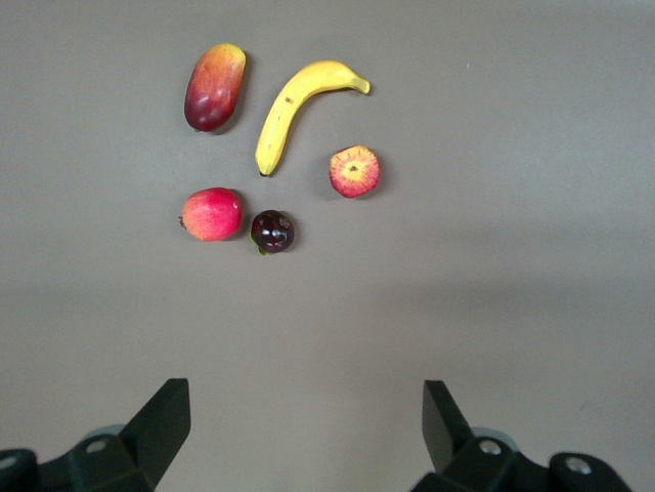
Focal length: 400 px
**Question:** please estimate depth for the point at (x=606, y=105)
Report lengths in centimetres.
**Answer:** 53.3 cm

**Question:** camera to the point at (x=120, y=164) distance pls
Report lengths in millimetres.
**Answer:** 592 mm

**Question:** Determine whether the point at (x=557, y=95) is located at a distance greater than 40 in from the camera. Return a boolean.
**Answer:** false

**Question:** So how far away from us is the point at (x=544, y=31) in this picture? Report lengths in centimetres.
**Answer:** 52.6 cm

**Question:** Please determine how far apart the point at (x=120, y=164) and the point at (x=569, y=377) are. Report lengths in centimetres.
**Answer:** 74.7 cm

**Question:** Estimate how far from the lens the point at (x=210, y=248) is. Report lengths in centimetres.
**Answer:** 60.1 cm

